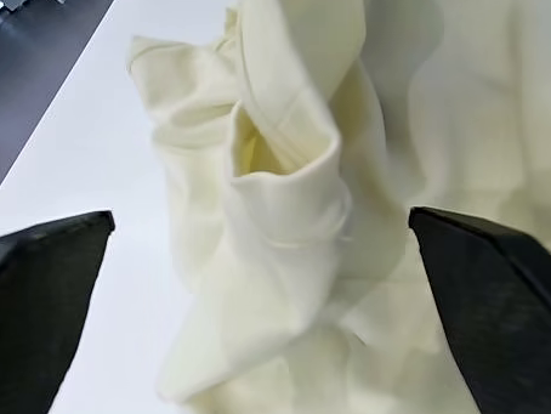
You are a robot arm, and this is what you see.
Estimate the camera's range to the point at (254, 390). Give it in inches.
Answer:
5.4 in
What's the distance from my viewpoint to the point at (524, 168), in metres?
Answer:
0.113 m
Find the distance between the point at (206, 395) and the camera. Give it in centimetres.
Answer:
14.7 cm
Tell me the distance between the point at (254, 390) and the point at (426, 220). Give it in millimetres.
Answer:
95 mm
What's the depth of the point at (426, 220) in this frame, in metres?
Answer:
0.084 m
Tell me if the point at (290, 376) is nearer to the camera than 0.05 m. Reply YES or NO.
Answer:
NO
